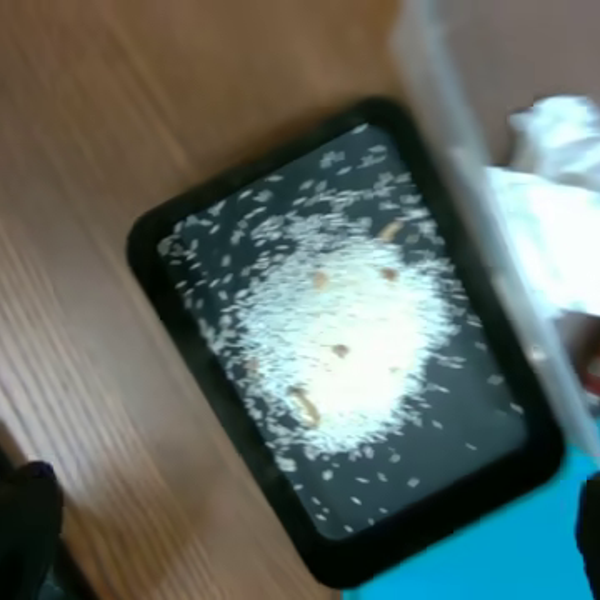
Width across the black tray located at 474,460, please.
20.2 centimetres
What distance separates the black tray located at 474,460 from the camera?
38.7 centimetres
